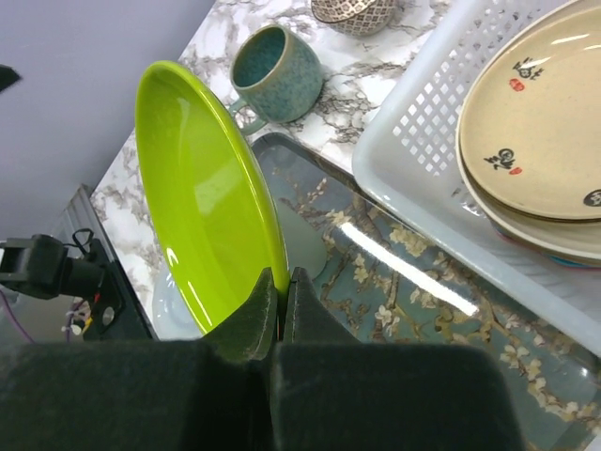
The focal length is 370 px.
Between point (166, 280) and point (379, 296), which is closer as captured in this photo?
point (379, 296)

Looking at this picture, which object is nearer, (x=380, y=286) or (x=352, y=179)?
(x=380, y=286)

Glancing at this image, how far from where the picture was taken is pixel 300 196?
0.441 metres

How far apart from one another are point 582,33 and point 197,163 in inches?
10.98

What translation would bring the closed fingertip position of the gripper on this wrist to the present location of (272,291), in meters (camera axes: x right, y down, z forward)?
(-0.003, 0.000, -0.035)

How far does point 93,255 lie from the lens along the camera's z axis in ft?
2.266

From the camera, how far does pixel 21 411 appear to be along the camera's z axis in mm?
30

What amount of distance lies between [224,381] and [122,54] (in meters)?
0.847

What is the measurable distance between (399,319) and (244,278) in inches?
7.44

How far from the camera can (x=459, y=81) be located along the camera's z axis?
11.80 inches

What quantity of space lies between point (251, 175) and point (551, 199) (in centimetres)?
21.6

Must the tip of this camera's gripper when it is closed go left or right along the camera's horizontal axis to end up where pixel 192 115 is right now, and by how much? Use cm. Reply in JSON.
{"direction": "left", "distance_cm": 4.7}

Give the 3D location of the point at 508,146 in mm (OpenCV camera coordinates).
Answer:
(152, -60, 270)

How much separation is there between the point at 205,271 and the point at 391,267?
7.57 inches

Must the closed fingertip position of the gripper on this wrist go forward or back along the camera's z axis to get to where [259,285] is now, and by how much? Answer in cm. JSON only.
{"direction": "back", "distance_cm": 3.1}

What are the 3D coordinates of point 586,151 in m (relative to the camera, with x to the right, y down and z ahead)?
(0.184, -0.049, 0.237)

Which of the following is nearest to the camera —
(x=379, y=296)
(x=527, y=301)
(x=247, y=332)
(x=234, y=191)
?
(x=247, y=332)

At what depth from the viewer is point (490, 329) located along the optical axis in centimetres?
29.0

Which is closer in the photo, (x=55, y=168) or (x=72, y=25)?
(x=72, y=25)

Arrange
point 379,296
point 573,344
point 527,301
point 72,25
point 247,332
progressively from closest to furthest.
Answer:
point 247,332, point 527,301, point 573,344, point 379,296, point 72,25

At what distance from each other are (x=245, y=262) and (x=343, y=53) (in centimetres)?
39.8

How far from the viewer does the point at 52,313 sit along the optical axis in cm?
71.3

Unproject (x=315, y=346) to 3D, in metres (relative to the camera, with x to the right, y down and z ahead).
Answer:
(0.001, 0.011, 0.034)

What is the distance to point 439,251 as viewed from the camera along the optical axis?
331 millimetres

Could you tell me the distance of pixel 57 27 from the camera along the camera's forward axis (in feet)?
2.129

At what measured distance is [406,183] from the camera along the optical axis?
0.309 meters

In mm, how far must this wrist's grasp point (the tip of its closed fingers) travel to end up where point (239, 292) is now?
60
